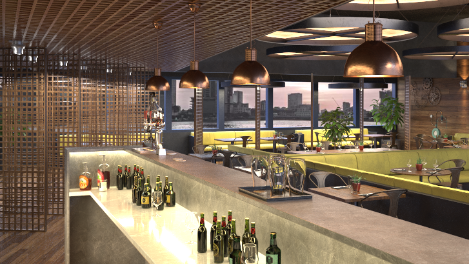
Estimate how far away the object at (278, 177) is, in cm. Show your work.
Edge pixels: (278, 154), (278, 195)
Real span ≈ 22.7 cm
Span in the image = 195 − 154 = 41 px
Focal length ≈ 570 px
Depth = focal length × real span ÷ span in the image = 570 × 22.7 ÷ 41 = 315.6 cm
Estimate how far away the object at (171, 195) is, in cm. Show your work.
Edge pixels: (171, 182), (170, 206)
Real span ≈ 23.2 cm
Span in the image = √((171 − 170)² + (206 − 182)²) = 24 px
Depth = focal length × real span ÷ span in the image = 570 × 23.2 ÷ 24 = 551.0 cm
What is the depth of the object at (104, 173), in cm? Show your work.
Edge pixels: (103, 155), (103, 191)
Real span ≈ 40.0 cm
Span in the image = 191 − 155 = 36 px
Depth = focal length × real span ÷ span in the image = 570 × 40.0 ÷ 36 = 633.3 cm
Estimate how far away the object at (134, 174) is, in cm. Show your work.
Edge pixels: (135, 164), (133, 186)
Real span ≈ 25.5 cm
Span in the image = √((135 − 133)² + (186 − 164)²) = 22 px
Depth = focal length × real span ÷ span in the image = 570 × 25.5 ÷ 22 = 660.7 cm
